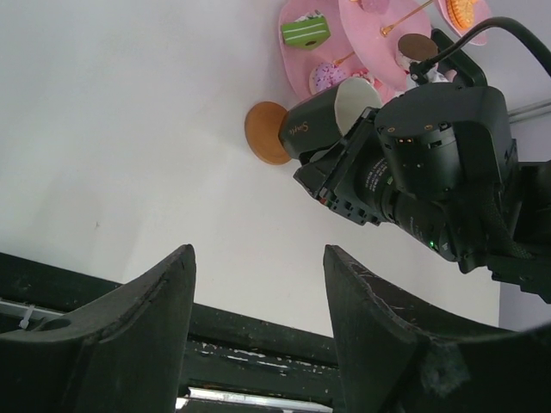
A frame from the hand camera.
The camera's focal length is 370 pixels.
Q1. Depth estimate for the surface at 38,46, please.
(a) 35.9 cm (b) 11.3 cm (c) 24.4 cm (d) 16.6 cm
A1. (a) 35.9 cm

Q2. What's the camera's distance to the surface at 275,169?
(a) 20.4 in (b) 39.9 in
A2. (a) 20.4 in

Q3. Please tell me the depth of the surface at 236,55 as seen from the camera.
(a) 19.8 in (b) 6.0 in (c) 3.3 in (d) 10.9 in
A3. (a) 19.8 in

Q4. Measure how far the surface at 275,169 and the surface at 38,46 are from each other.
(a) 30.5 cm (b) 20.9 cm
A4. (a) 30.5 cm

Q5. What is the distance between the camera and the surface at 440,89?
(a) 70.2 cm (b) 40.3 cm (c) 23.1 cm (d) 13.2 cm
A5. (c) 23.1 cm

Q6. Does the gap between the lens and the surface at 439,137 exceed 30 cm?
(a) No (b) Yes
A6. (a) No

